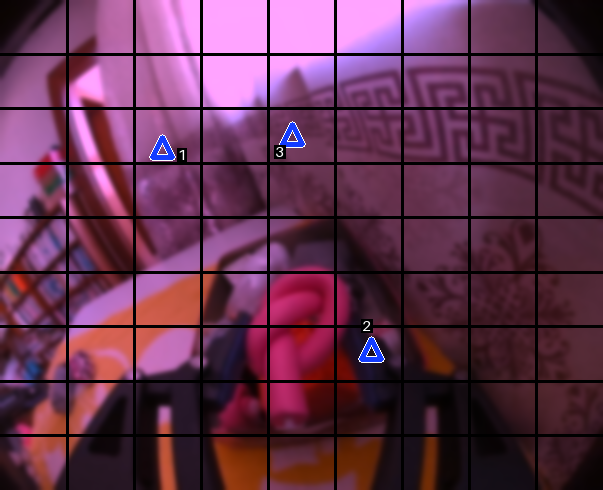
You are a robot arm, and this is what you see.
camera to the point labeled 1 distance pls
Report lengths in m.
Roughly 0.48 m.
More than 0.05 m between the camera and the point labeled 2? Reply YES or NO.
YES
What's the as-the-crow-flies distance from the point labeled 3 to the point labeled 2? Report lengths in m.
Roughly 0.25 m.
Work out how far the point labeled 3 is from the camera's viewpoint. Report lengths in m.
Depth: 0.25 m.
